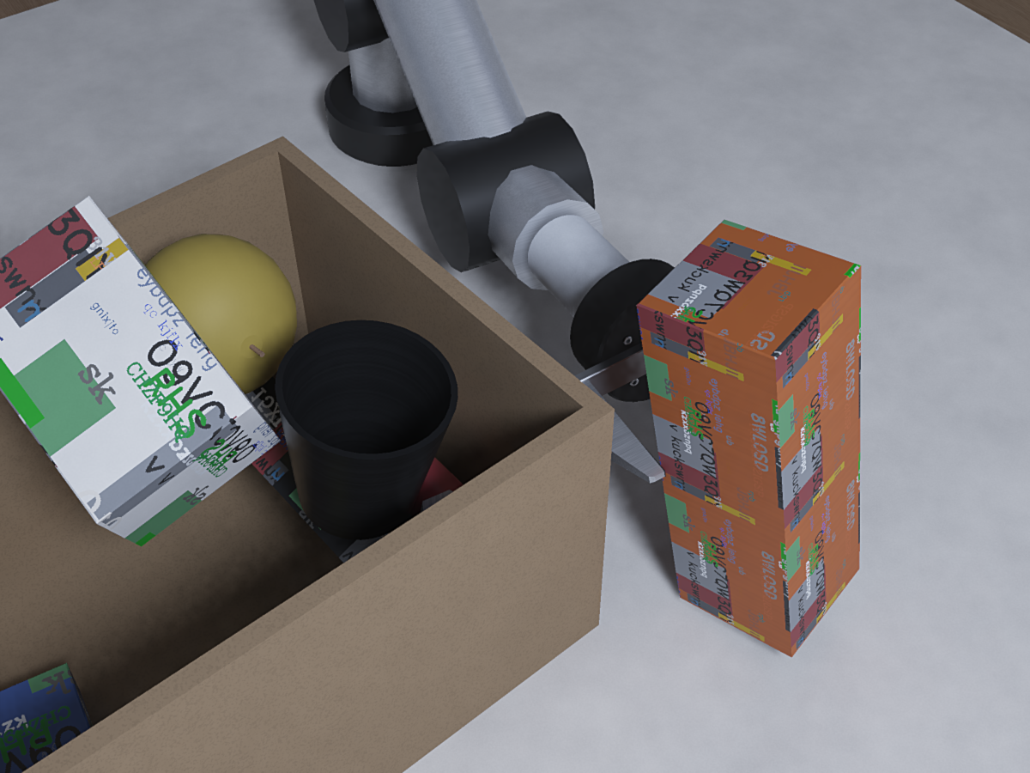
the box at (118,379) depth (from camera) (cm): 55
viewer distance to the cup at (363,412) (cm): 64
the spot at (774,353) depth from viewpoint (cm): 53
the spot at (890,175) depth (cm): 96
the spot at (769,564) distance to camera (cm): 63
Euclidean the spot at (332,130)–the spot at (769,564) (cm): 51
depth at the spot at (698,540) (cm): 66
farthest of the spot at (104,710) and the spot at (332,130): spot at (332,130)
